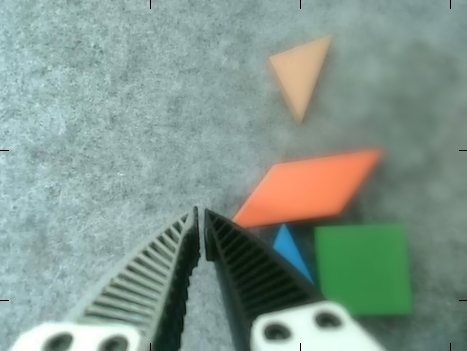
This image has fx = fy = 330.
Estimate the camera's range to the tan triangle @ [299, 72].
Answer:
15.8 centimetres or so.
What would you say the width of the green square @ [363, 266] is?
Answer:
3.7 centimetres or so.
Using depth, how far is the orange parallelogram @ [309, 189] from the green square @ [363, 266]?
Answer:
The distance is about 3.8 centimetres.
